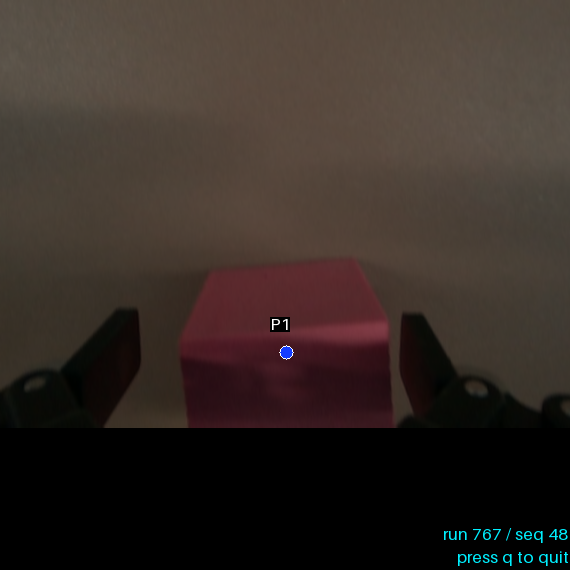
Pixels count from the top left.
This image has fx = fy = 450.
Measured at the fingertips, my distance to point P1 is 4.3 centimeters.
